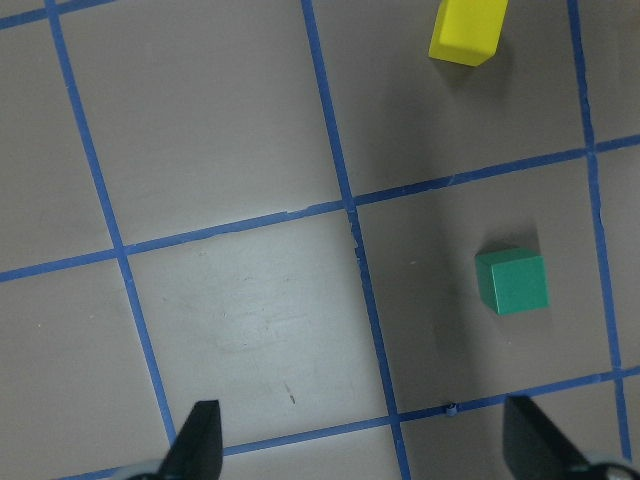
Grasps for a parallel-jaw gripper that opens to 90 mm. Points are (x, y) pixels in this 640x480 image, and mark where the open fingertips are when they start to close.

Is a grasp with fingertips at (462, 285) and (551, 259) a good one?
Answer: Yes

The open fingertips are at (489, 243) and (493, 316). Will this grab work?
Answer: Yes

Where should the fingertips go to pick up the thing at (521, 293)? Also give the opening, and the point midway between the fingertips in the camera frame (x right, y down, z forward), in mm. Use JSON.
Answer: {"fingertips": [[463, 290], [550, 264]], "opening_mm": 87, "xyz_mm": [180, 35, 453]}

